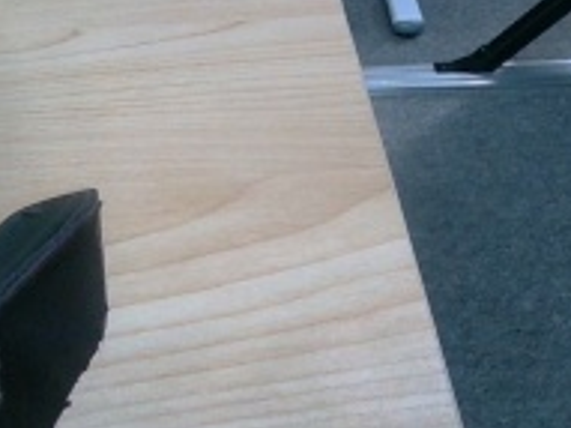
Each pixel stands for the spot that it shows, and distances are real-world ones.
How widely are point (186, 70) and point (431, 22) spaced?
1344 millimetres

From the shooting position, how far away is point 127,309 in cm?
15.7

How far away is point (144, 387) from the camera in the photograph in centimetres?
14.2

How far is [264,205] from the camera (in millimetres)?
182

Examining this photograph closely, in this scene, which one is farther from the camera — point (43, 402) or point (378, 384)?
point (378, 384)

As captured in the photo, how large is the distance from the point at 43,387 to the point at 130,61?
0.595 feet

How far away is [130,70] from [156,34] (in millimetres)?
27

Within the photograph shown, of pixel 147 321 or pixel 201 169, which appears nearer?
pixel 147 321

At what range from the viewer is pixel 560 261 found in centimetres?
94.9

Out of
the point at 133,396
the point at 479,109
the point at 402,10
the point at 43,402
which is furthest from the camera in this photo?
the point at 402,10

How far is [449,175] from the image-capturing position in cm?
108.8

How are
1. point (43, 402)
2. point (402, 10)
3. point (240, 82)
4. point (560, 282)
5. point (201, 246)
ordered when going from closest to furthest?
1. point (43, 402)
2. point (201, 246)
3. point (240, 82)
4. point (560, 282)
5. point (402, 10)

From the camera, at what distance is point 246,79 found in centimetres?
22.9

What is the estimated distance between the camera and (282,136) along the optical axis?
20.5 centimetres

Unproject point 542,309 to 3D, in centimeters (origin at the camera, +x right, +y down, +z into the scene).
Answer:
(35.2, 13.1, 88.9)

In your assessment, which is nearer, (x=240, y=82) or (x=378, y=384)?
(x=378, y=384)

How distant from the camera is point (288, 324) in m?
0.153

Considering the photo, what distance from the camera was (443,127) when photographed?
118.0cm

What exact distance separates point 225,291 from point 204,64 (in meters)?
0.108

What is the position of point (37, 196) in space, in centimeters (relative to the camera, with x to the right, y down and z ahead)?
(-7.2, -0.5, 18.7)

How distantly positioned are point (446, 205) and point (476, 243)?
9.0 cm

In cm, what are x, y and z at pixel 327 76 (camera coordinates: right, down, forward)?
(1.5, -4.9, 23.0)

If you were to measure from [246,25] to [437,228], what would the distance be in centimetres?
79.3
